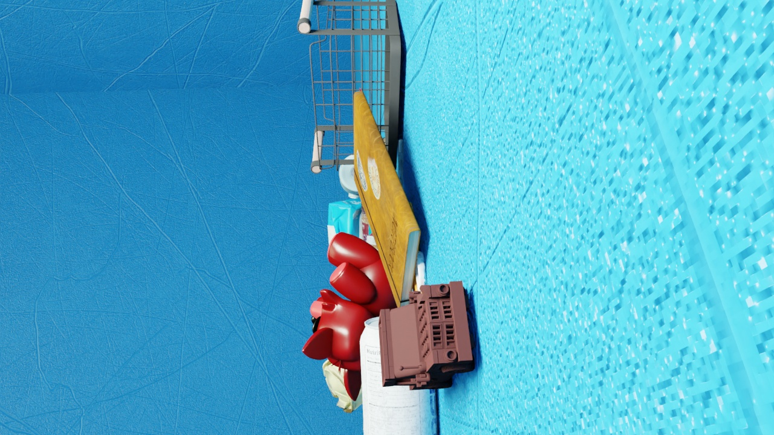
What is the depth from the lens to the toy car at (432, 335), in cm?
45.4
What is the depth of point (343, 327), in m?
0.73
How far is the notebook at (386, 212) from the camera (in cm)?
70.7
